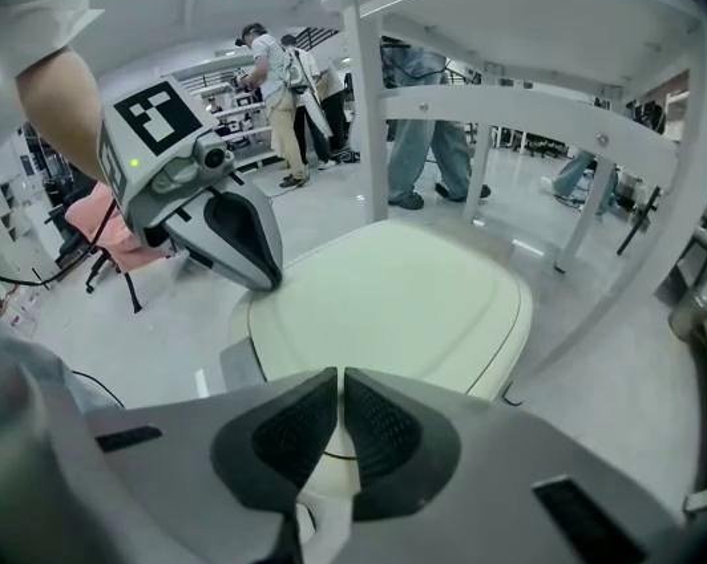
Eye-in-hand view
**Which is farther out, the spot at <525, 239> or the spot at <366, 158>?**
the spot at <525, 239>

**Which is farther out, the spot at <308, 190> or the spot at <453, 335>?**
the spot at <308, 190>

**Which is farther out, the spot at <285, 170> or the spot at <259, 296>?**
the spot at <285, 170>

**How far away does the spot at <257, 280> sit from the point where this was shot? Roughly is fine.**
0.17 m

